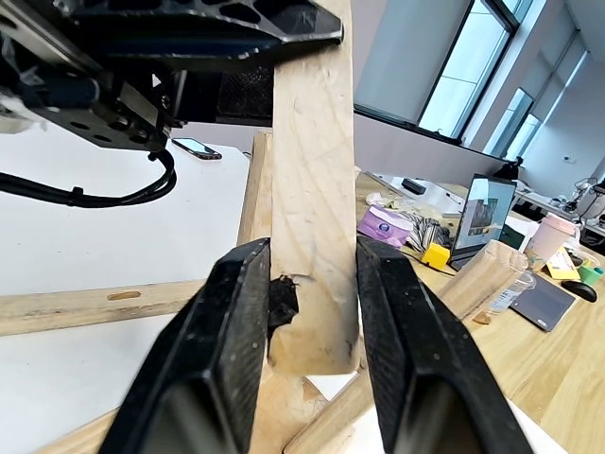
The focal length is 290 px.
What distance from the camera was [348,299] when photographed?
0.310ft

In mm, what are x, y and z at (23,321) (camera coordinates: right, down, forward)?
(-277, 81, 275)

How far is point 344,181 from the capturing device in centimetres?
10.2

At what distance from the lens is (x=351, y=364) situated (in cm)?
9.3

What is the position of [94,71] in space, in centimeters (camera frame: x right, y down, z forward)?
(-7.2, -5.6, 9.6)

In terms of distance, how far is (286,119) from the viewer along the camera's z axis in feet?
0.34

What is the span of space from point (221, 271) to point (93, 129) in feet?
0.30

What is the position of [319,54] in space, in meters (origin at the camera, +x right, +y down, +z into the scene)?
(0.004, -0.069, 0.108)

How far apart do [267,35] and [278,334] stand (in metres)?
0.10

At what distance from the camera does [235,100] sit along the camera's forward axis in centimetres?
14.6

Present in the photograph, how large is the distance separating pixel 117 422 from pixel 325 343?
6.0cm

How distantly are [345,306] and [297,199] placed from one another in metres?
0.04

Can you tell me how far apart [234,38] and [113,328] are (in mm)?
327

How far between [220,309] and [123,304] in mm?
336

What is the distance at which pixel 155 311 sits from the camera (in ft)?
1.12

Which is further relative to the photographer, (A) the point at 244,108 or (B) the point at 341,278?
(A) the point at 244,108

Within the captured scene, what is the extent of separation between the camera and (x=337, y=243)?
9.7 cm

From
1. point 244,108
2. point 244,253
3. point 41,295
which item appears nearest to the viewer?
point 244,253

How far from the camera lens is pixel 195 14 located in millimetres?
87

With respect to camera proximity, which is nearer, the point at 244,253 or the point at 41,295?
the point at 244,253

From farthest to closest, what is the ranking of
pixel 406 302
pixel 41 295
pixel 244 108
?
pixel 41 295, pixel 244 108, pixel 406 302

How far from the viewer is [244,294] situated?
0.07 meters
